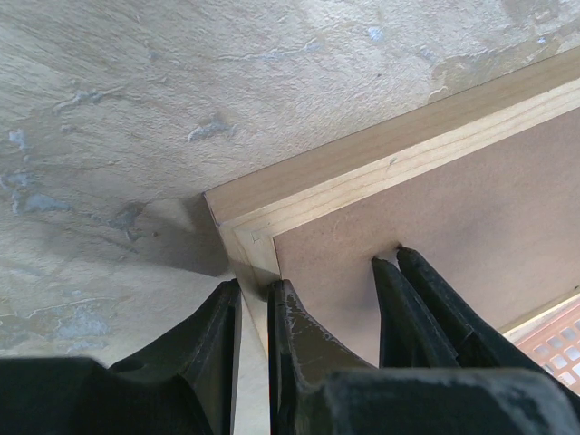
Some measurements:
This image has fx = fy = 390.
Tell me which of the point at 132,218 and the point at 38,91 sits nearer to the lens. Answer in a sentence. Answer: Comparing the point at 132,218 with the point at 38,91, the nearer to the camera is the point at 38,91.
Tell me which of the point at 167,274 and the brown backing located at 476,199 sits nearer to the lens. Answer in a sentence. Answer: Comparing the point at 167,274 with the brown backing located at 476,199, the nearer to the camera is the point at 167,274.
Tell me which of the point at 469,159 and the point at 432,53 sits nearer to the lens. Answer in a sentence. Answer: Comparing the point at 469,159 with the point at 432,53, the nearer to the camera is the point at 432,53.
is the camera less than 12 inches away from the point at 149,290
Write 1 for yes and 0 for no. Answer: 1
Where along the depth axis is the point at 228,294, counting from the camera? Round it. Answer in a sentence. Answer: Seen from the camera, the point at 228,294 lies at a depth of 5 inches.
